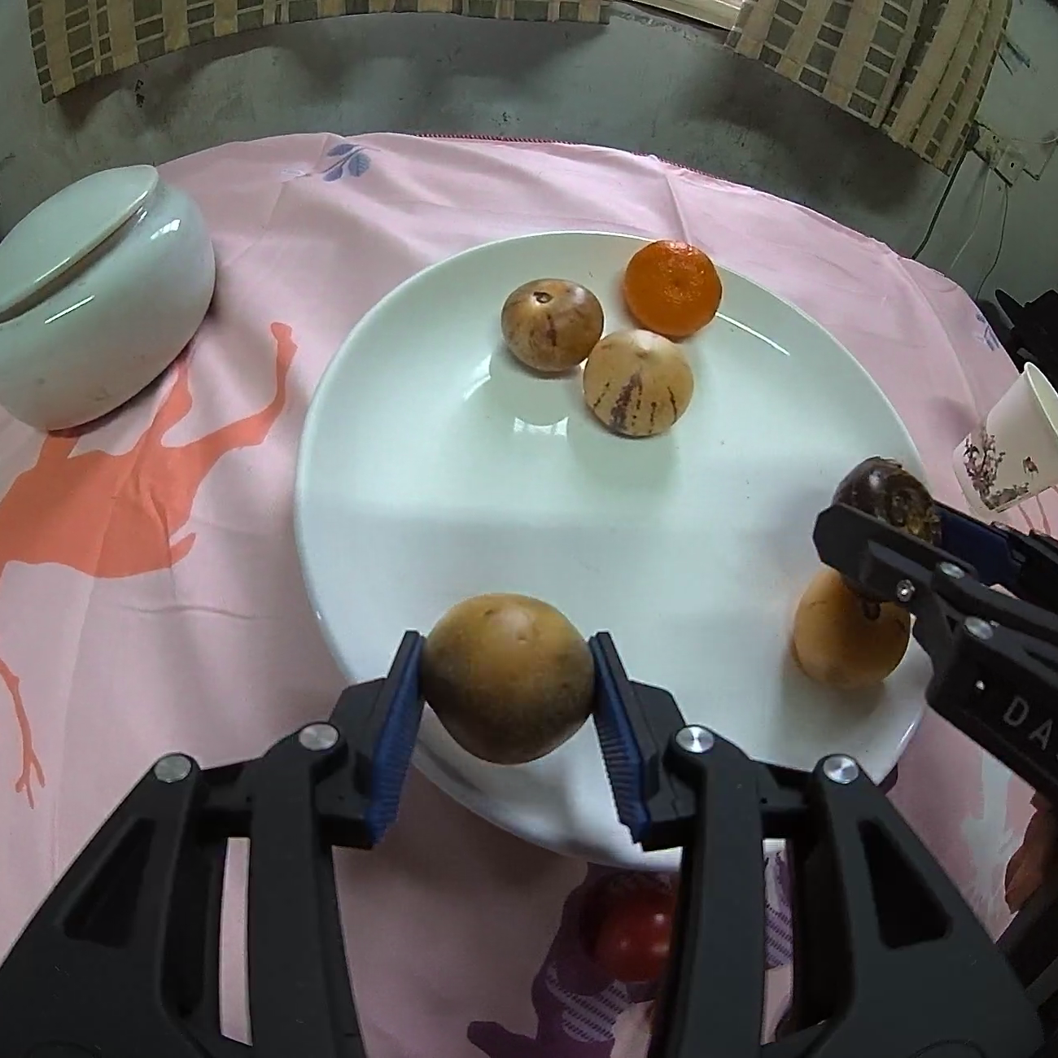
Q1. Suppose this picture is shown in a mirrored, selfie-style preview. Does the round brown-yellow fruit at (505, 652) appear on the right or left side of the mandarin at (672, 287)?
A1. right

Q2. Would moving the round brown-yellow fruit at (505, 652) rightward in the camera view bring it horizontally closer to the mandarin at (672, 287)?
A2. yes

